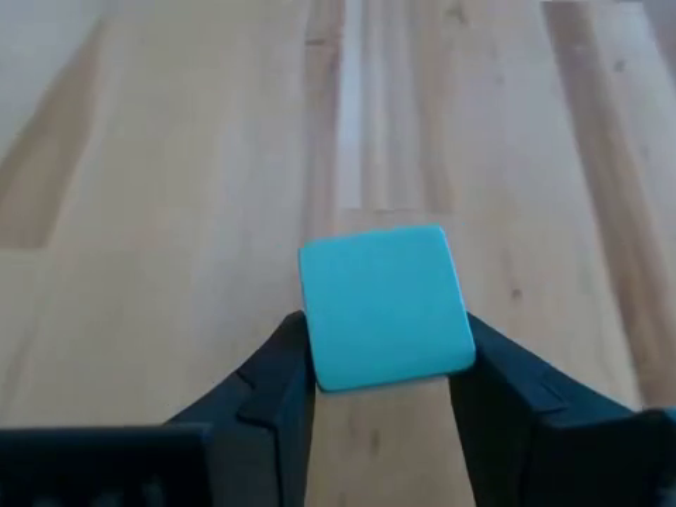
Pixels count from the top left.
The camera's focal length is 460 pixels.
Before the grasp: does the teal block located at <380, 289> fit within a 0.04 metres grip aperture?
yes
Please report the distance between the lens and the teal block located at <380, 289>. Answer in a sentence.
The teal block located at <380, 289> lies at roughly 83 millimetres from the camera.
